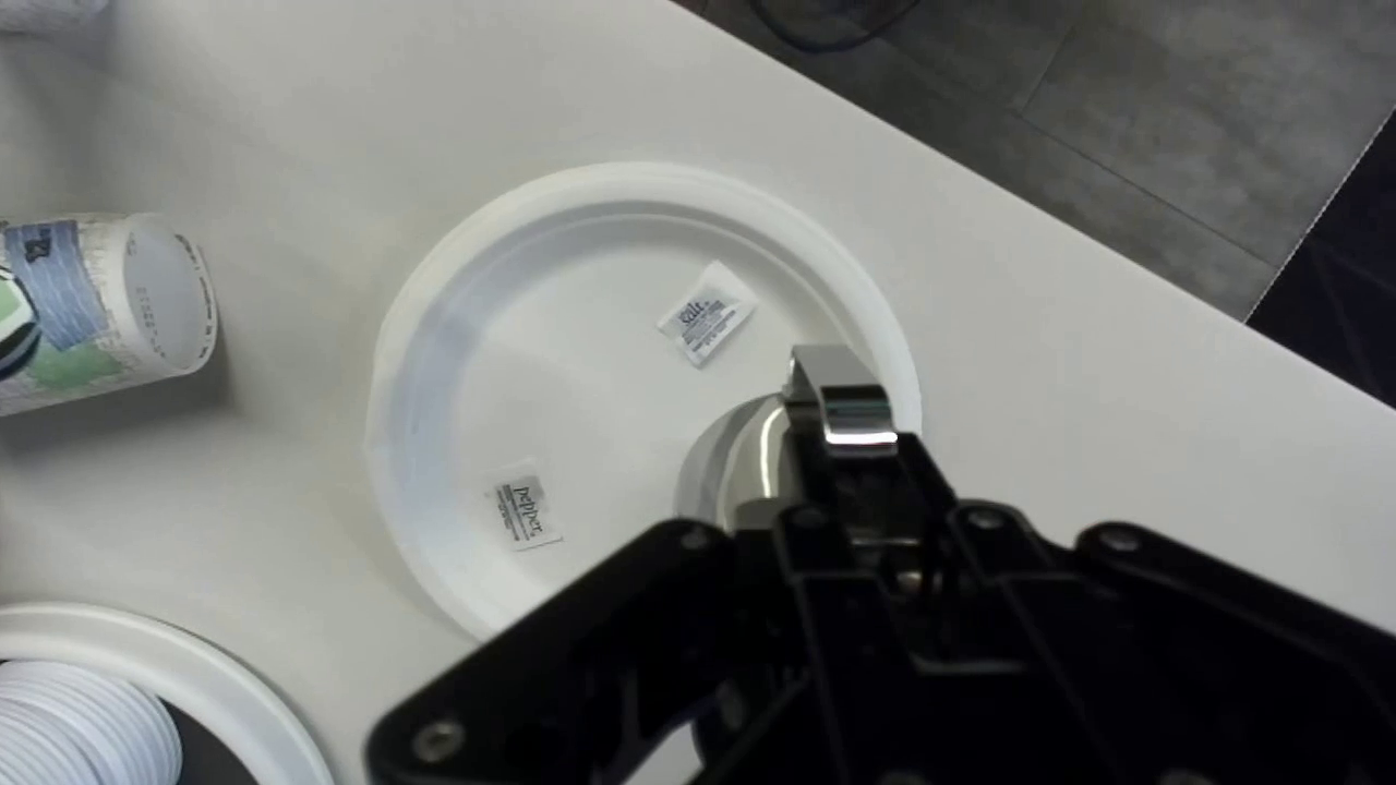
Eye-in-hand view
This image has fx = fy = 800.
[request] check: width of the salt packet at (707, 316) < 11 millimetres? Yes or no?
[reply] no
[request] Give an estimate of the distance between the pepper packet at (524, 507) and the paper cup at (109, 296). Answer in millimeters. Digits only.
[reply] 167
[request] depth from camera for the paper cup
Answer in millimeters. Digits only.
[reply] 270
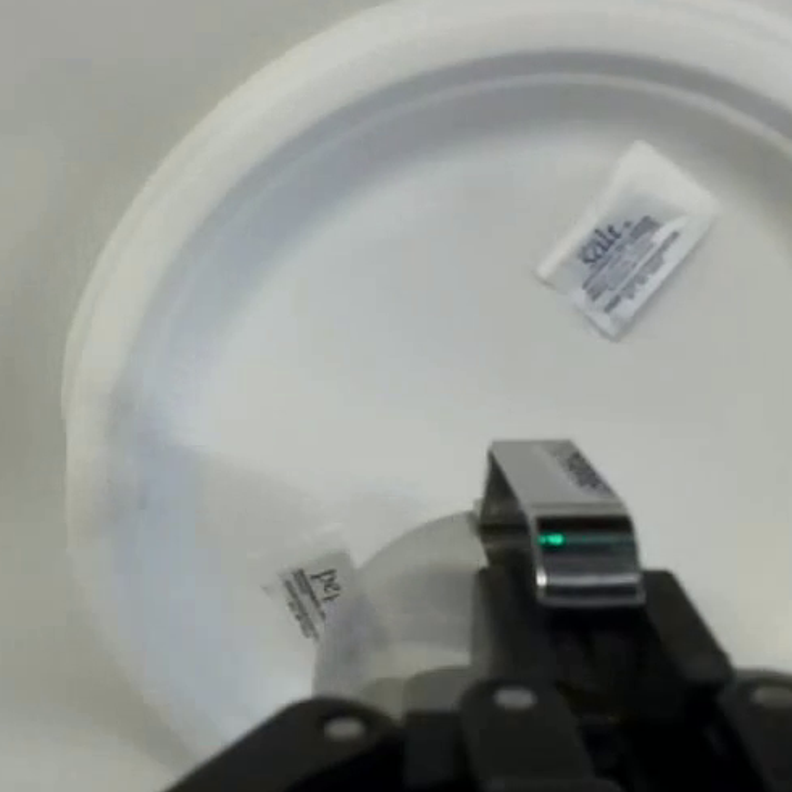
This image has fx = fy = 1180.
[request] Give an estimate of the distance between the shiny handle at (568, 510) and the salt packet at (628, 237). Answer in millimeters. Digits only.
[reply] 129
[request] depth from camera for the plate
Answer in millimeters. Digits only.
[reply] 259
